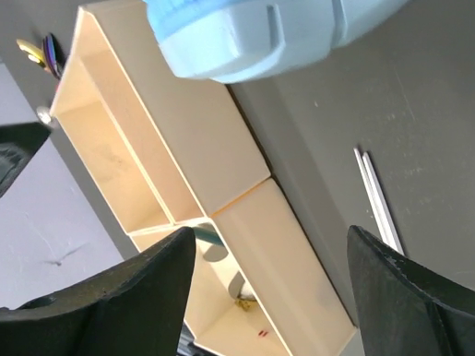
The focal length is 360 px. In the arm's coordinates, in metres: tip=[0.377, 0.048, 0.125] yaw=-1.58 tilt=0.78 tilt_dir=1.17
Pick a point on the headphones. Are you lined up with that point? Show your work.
Headphones: pixel (231, 19)
Where the gripper would land, going straight down: (396, 142)
Gap right in the image ≈ -0.035 m
Gap up in the image ≈ 0.076 m
Image right, in the arm's axes = (cos(yaw), sin(yaw)) = (cos(-1.58), sin(-1.58)) = (-0.009, -1.000)
Image up, in the arm's axes = (-sin(yaw), cos(yaw)) = (1.000, -0.009)
Move = gap right × image right + gap up × image up = -0.035 × (-0.009, -1.000) + 0.076 × (1.000, -0.009) = (0.076, 0.034) m
Goal = tip + move = (0.377, 0.048) + (0.076, 0.034) = (0.453, 0.082) m
Length of the move = √(0.076² + 0.034²) = 0.083 m
Lined up (within 0.02 m)? 0.083 ≥ 0.02, so no
